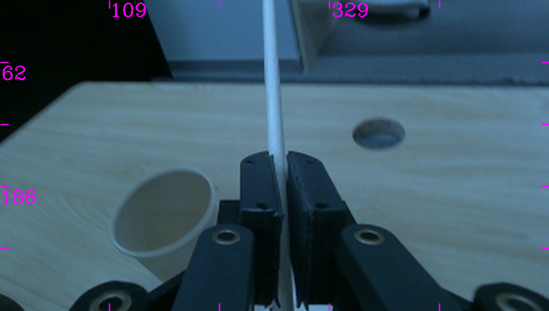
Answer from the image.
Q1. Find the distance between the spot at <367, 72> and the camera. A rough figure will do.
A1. Looking through the camera, the spot at <367, 72> is about 1549 millimetres away.

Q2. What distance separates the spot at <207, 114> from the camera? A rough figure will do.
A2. The spot at <207, 114> lies at roughly 457 millimetres from the camera.

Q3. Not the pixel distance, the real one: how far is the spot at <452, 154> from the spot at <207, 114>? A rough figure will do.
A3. The real-world distance between the spot at <452, 154> and the spot at <207, 114> is approximately 287 millimetres.

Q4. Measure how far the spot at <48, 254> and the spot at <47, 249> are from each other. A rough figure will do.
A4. The direct distance between the spot at <48, 254> and the spot at <47, 249> works out to 8 millimetres.

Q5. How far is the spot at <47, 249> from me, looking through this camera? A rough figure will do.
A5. The estimated depth of the spot at <47, 249> from the camera is 335 millimetres.

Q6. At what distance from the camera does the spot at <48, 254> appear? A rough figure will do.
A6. The spot at <48, 254> lies at roughly 330 millimetres from the camera.

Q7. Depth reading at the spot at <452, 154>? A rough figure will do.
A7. The spot at <452, 154> is at a depth of 322 millimetres.

